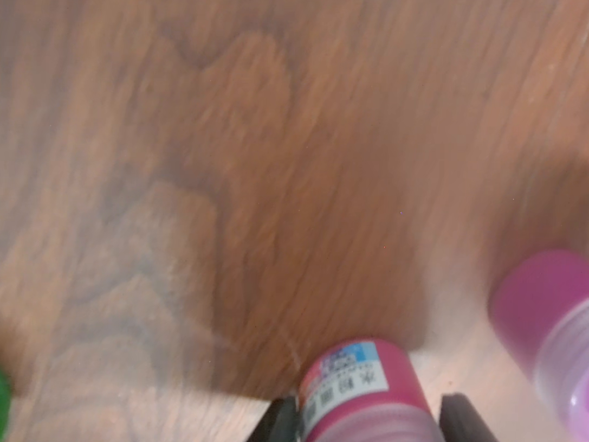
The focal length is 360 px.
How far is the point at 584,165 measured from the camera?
8.0 cm

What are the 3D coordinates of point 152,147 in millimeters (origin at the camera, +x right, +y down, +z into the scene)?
(-26, -14, 78)

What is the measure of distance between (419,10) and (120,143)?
63mm

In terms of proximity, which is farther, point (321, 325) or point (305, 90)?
point (321, 325)

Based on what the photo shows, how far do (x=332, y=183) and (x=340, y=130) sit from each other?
0.43 inches

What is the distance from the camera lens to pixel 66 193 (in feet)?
0.267

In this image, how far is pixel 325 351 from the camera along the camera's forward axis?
0.323 ft

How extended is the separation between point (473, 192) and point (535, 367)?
4.1 cm

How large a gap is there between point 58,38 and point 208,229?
0.040m

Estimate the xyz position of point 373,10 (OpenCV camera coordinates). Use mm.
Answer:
(15, -38, 67)

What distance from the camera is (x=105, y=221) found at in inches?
3.30

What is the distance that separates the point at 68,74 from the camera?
7.3 centimetres

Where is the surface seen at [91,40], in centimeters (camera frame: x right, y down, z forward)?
(-3.4, -3.0, 7.1)

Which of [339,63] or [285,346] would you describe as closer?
[339,63]

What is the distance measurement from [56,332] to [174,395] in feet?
0.097

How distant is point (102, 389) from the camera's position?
0.328ft

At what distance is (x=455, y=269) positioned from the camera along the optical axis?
0.090m

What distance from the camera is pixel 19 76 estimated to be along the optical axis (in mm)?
73

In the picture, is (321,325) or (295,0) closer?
(295,0)

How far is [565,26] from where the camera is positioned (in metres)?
0.067
